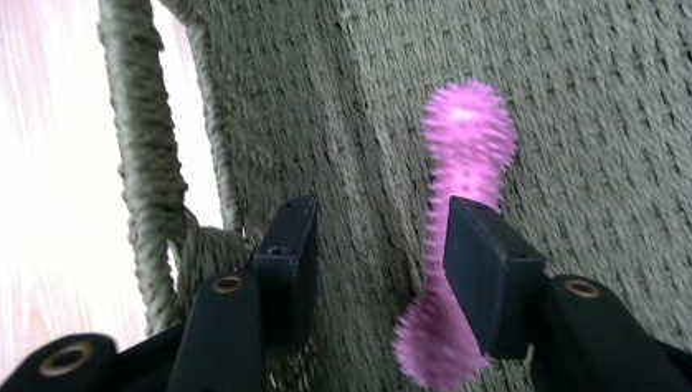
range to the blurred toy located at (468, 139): 0.178 m
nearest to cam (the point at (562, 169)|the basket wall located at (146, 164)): The basket wall located at (146, 164)
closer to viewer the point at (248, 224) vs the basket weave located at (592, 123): The point at (248, 224)
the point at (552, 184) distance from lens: 0.180 m
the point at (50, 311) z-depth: 0.217 m
